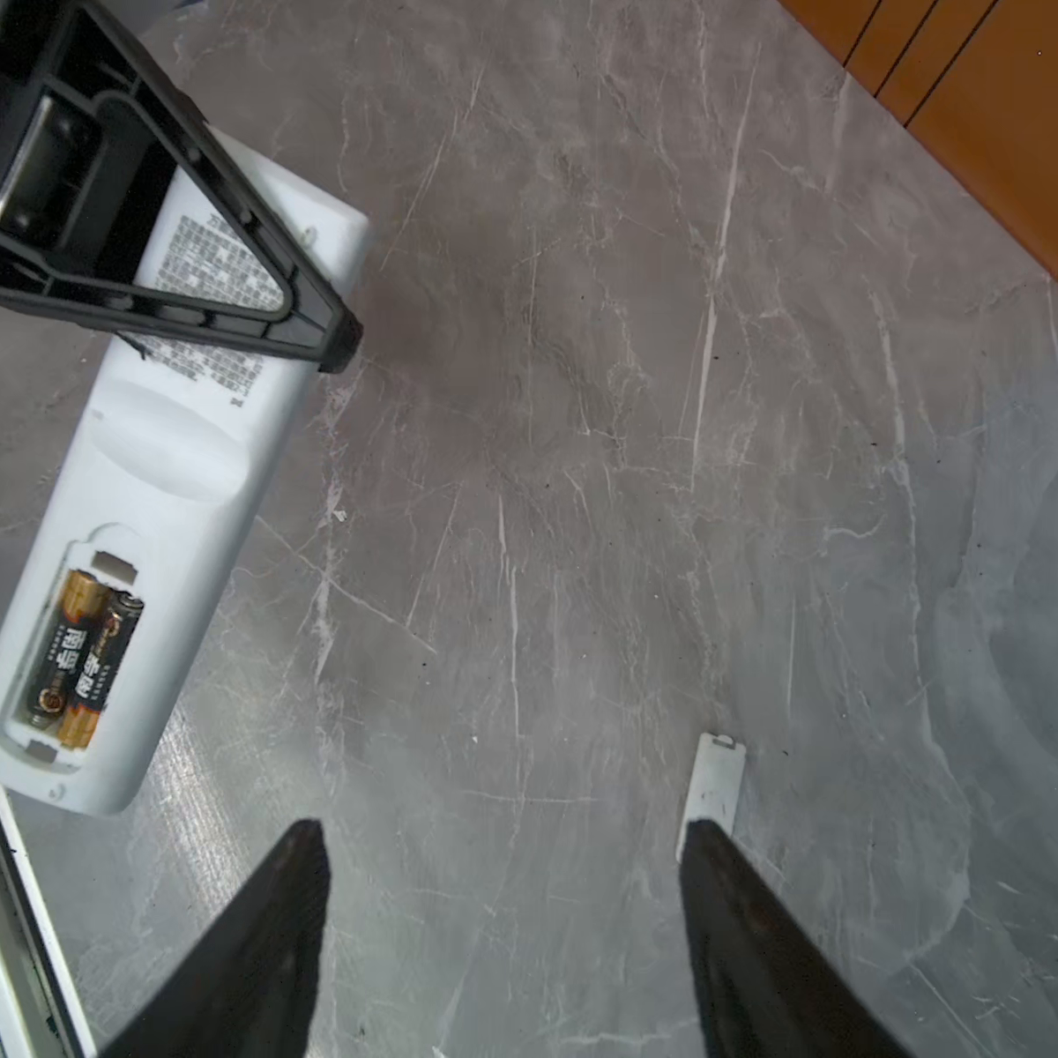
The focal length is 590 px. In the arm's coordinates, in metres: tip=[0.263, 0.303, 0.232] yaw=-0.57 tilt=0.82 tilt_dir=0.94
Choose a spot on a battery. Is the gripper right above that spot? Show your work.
Battery: pixel (125, 607)
Going straight down, the gripper lands at: (481, 777)
Gap right in the image ~ -0.101 m
Gap up in the image ~ 0.050 m
Image right, in the arm's axes = (cos(yaw), sin(yaw)) = (cos(-0.57), sin(-0.57)) = (0.842, -0.540)
Image up, in the arm's axes = (-sin(yaw), cos(yaw)) = (0.540, 0.842)
Move = gap right * image right + gap up * image up = -0.101 * (0.842, -0.540) + 0.050 * (0.540, 0.842) = (-0.058, 0.097) m
New position = tip + move = (0.263, 0.303) + (-0.058, 0.097) = (0.205, 0.400) m
Distance to move = sqrt((-0.058)**2 + 0.097**2) = 0.113 m
Lined up (within 0.02 m)? 0.113 >= 0.02, so no
